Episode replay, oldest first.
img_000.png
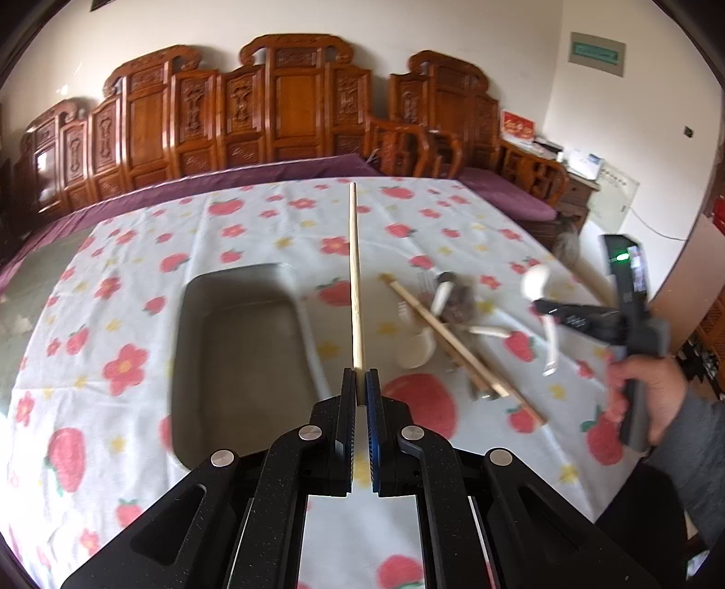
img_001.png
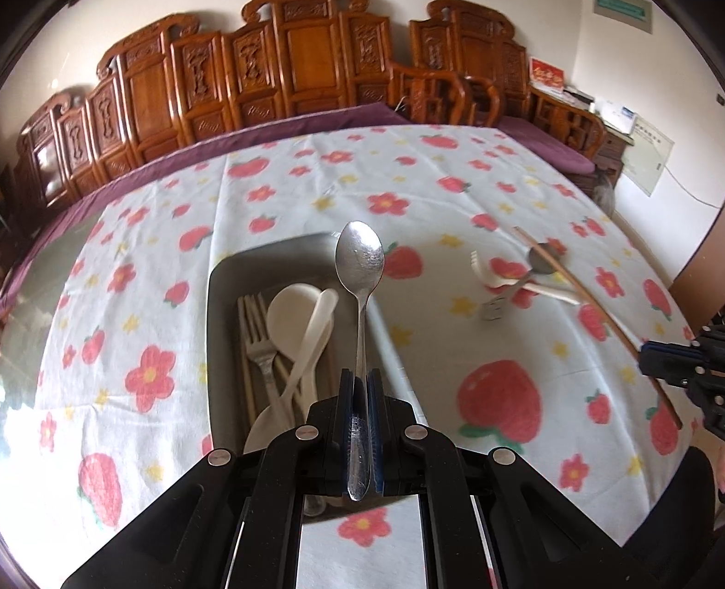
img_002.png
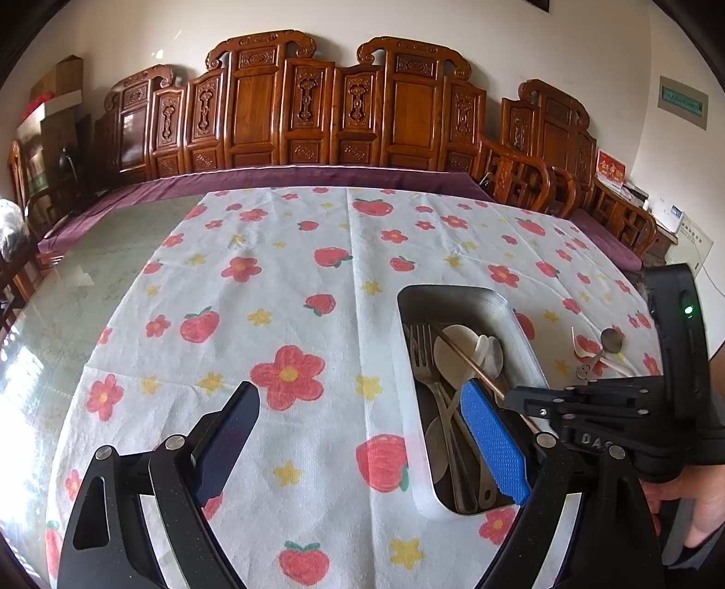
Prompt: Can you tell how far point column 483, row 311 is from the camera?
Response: 29.1 centimeters

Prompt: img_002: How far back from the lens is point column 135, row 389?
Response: 20.5 centimeters

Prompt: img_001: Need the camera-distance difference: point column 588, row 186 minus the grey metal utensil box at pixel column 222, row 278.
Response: 69.4 centimeters

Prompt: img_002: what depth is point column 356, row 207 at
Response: 52.9 centimeters

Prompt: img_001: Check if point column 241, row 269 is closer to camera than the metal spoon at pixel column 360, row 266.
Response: no

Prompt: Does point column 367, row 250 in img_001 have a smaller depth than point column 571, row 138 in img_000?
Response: yes

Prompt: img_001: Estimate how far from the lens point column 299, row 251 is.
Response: 24.3 centimeters

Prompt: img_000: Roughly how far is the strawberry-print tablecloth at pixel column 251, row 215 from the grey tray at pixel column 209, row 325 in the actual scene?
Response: 27.8 centimeters

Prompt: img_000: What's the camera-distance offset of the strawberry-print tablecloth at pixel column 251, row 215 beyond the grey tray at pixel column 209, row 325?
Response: 20.5 centimeters

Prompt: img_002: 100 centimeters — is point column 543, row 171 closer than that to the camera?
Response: yes

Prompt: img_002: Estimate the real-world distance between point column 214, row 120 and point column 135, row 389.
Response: 127.3 centimeters

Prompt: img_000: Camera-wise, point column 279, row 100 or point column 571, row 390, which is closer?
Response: point column 571, row 390

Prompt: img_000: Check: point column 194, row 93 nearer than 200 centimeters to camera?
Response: yes

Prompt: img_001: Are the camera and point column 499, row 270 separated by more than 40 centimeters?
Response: no

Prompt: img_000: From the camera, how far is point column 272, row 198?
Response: 55.0 centimeters

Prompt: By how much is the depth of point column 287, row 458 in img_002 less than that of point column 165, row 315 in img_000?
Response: 10.2 centimeters

